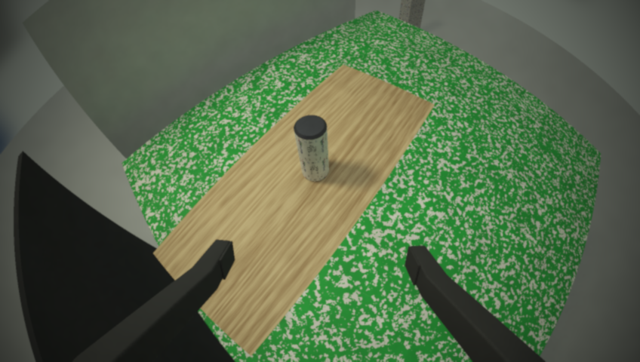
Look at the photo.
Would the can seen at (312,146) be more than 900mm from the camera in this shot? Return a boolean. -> False
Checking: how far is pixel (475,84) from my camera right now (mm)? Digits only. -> 659
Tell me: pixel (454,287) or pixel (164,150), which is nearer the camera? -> pixel (454,287)
